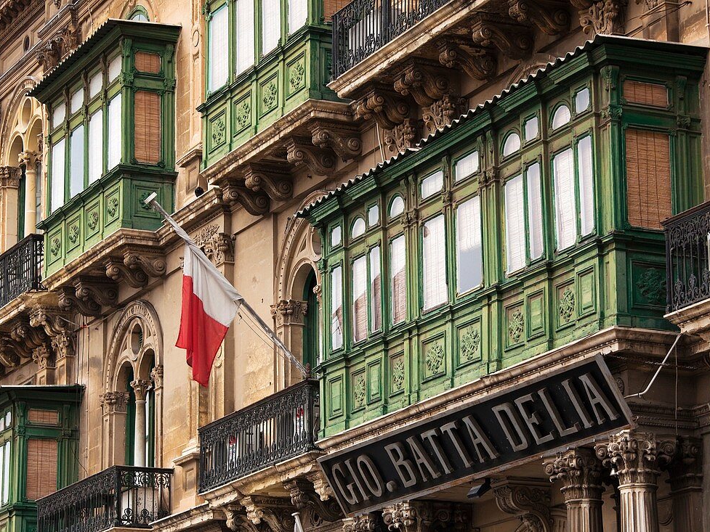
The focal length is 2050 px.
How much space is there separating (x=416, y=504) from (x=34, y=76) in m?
19.4

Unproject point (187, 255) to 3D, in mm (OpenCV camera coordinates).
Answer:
(-2438, -148, 29948)

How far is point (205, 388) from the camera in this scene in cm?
3271

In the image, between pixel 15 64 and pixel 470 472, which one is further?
pixel 15 64

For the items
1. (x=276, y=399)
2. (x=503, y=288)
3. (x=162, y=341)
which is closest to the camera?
(x=503, y=288)

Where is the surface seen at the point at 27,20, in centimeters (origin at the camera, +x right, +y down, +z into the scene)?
(-683, -512, 4280)

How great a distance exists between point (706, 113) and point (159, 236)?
14165 millimetres

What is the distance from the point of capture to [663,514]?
2193 centimetres

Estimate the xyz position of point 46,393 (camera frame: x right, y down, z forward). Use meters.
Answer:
(-5.70, 2.36, 37.86)

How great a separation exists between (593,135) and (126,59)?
14914 millimetres

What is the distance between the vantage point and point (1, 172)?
43.3 metres

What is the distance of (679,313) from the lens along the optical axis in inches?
815

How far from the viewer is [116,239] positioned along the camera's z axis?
3440 cm

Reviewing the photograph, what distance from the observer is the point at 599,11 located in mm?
23928

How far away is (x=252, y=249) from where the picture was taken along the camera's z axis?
31965mm

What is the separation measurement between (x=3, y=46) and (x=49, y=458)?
10.5 m

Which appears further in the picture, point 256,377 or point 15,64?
point 15,64

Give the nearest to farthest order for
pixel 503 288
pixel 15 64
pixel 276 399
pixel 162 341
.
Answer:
1. pixel 503 288
2. pixel 276 399
3. pixel 162 341
4. pixel 15 64

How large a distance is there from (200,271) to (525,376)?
332 inches

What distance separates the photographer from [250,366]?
103 feet

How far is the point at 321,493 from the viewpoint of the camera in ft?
90.9

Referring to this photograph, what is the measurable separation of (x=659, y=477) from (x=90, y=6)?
20.4 m
